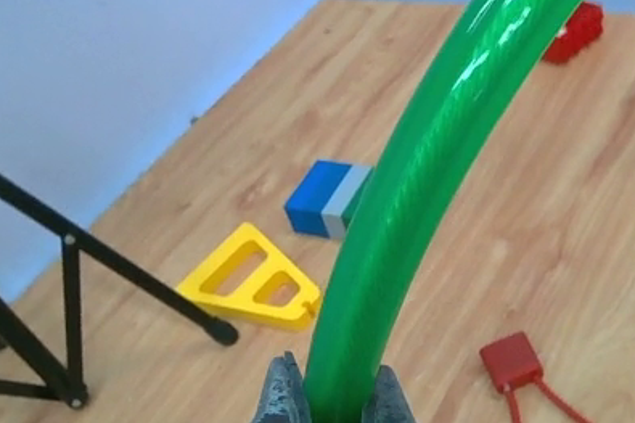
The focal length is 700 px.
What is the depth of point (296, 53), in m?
0.84
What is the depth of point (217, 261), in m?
0.60
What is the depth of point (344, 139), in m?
0.70
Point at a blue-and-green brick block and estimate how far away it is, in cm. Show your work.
Pixel: (323, 200)
Opposite edges: (309, 233), (339, 162)
Apparent size = sqrt((339 - 309)**2 + (233 - 162)**2) = 77 px
True size ~ 7.0 cm
Distance = focal length * true size / apparent size = 700 * 7.0 / 77 = 63.6 cm
